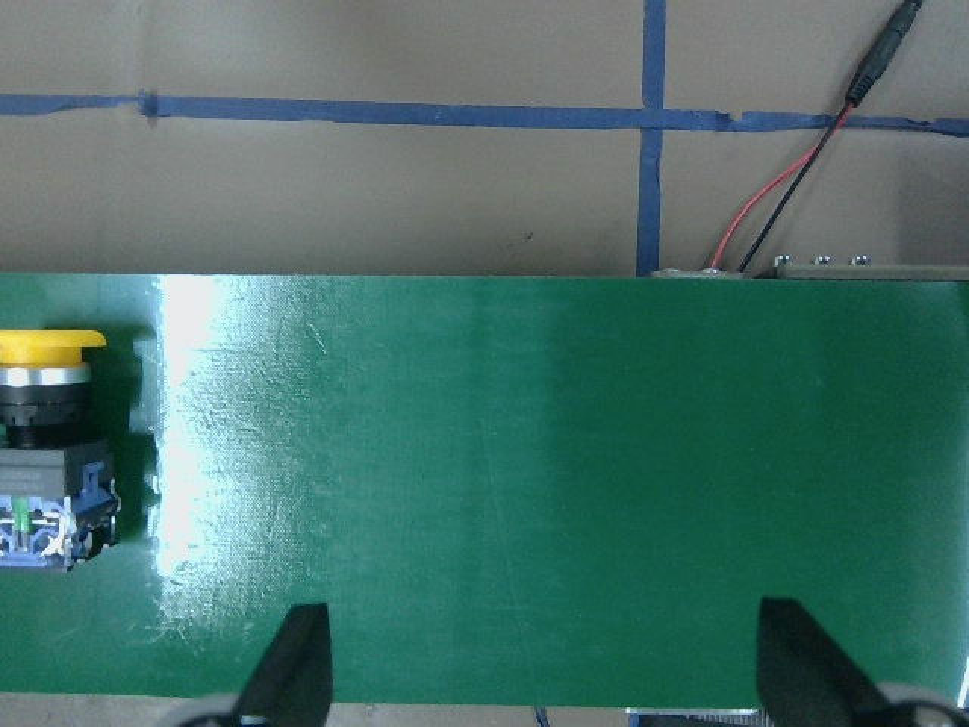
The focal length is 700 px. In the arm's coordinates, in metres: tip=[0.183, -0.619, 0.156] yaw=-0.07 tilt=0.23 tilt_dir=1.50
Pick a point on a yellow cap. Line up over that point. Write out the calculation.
Yellow cap: pixel (35, 349)
Spot straight below the gripper: (524, 559)
Error right in the picture ≈ -0.164 m
Error up in the picture ≈ 0.076 m
Picture right, in the arm's axes = (cos(yaw), sin(yaw)) = (cos(-0.07), sin(-0.07)) = (0.998, -0.070)
Picture up, in the arm's axes = (-sin(yaw), cos(yaw)) = (0.070, 0.998)
Move = error right * picture right + error up * picture up = -0.164 * (0.998, -0.070) + 0.076 * (0.070, 0.998) = (-0.158, 0.087) m
Target = tip + move = (0.183, -0.619) + (-0.158, 0.087) = (0.025, -0.532) m
Length of the move = sqrt((-0.158)^2 + 0.087^2) = 0.180 m
Lined up before the move (within 0.02 m)? 0.180 >= 0.02, so no
